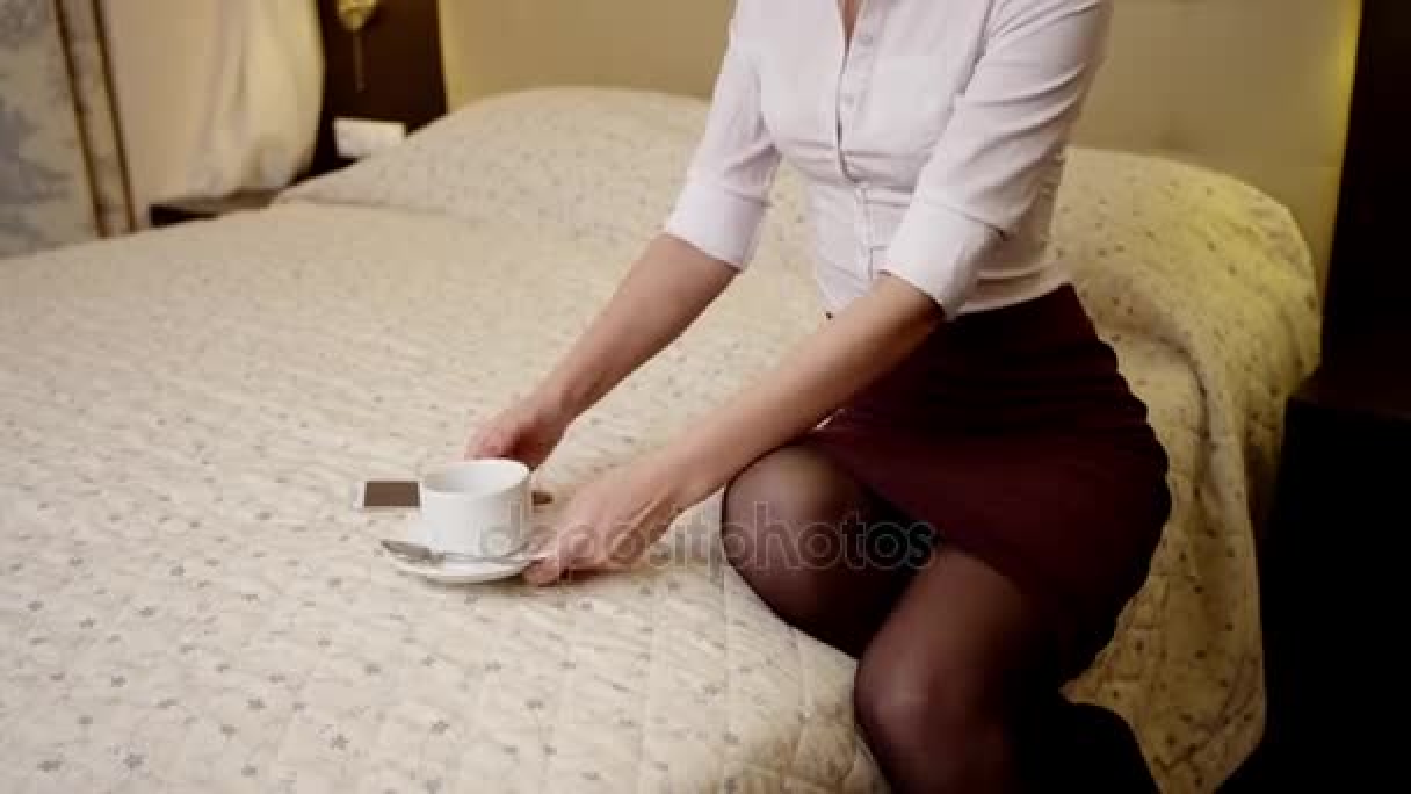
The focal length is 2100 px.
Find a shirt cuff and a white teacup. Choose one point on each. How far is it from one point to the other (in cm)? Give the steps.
Shirt cuff: pixel (941, 254), depth ≈ 200.1 cm
White teacup: pixel (476, 507), depth ≈ 194.7 cm
Gap across the image ≈ 49.7 cm
Depth gap = 200.1 - 194.7 = 5.4 cm
Distance = √(gap across the image² + depth gap²) = √(49.7² + 5.4²) = 50.0 cm
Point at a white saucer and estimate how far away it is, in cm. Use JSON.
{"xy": [456, 567], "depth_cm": 195.9}
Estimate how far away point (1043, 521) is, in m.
2.015
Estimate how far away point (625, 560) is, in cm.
200.9
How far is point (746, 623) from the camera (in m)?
1.961
